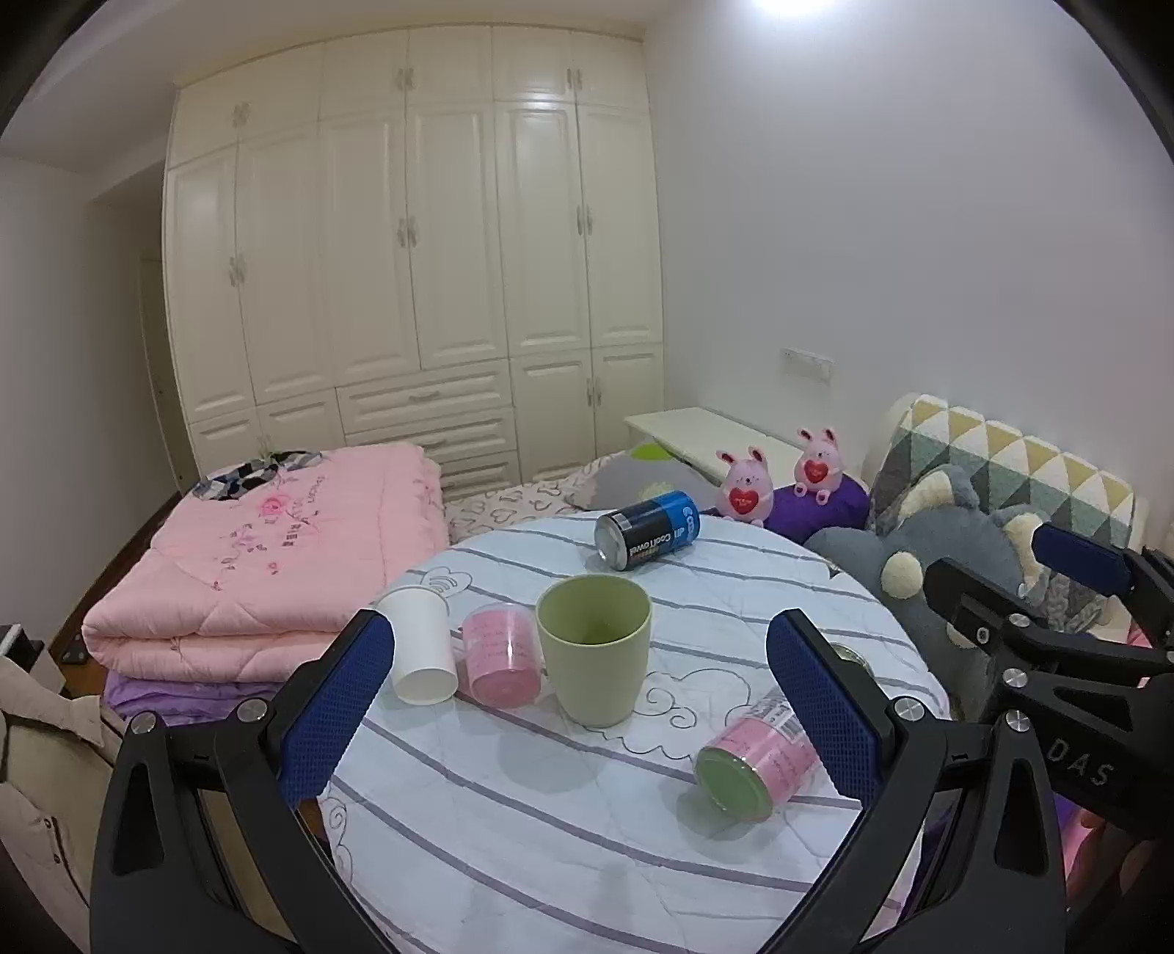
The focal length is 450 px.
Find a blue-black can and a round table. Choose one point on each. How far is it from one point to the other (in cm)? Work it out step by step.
Blue-black can: pixel (650, 529), depth: about 48.2 cm
Round table: pixel (558, 845), depth: about 21.2 cm
Gap across the image: about 19.4 cm
Depth gap = 48.2 - 21.2 = 27.0 cm
Straight-line distance = sqrt(gap across the image^2 + depth gap^2) = sqrt(19.4^2 + 27.0^2) = 33.2 cm
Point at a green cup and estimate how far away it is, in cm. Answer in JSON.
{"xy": [595, 650], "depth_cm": 26.2}
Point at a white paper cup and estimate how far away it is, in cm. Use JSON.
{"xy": [420, 646], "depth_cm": 31.9}
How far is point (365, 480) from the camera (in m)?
1.21
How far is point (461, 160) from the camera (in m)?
1.55
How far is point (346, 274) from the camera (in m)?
1.57
